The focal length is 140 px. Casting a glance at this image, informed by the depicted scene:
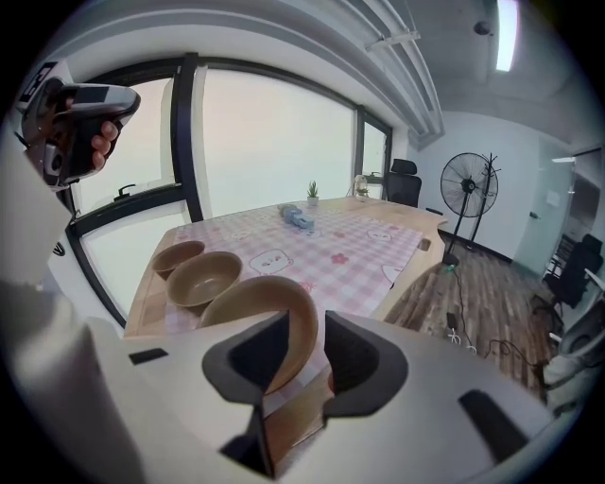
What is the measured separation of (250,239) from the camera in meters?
0.380

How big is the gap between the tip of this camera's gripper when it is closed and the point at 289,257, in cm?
19.6

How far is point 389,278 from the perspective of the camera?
22.1 centimetres

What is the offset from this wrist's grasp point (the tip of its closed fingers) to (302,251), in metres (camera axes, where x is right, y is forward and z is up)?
(-0.002, 0.211, 0.031)

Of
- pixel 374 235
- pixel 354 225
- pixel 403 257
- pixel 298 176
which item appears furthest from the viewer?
pixel 298 176

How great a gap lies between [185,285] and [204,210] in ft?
2.819

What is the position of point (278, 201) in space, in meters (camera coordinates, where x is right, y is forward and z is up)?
(-0.237, 1.187, 0.347)

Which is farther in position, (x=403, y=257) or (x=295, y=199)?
(x=295, y=199)

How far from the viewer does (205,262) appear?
21.5 centimetres

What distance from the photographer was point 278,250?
32.7 centimetres

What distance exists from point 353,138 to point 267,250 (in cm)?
180.7

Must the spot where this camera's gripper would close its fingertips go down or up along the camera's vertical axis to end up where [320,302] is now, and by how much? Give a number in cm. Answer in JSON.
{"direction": "down", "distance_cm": 2.9}

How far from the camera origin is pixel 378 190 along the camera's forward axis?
7.203 feet

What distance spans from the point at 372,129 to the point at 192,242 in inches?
93.61

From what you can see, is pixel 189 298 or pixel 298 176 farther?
pixel 298 176

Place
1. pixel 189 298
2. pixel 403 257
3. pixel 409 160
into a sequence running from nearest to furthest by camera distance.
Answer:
pixel 189 298, pixel 403 257, pixel 409 160

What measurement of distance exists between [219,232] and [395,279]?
0.516 meters

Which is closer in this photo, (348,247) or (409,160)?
(348,247)

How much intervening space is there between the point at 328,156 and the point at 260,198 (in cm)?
85.0

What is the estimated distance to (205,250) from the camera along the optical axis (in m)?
0.330

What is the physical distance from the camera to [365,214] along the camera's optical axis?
65.1 cm

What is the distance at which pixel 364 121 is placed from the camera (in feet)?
4.411

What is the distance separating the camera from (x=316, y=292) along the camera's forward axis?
20.5cm

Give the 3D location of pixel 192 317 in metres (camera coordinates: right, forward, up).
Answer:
(-0.163, 0.159, -0.108)

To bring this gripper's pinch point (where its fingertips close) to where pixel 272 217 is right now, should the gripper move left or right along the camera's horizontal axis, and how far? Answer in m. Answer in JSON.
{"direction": "left", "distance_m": 0.130}

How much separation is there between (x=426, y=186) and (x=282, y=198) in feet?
9.650

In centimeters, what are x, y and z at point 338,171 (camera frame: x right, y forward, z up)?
(37.5, 150.9, 80.6)
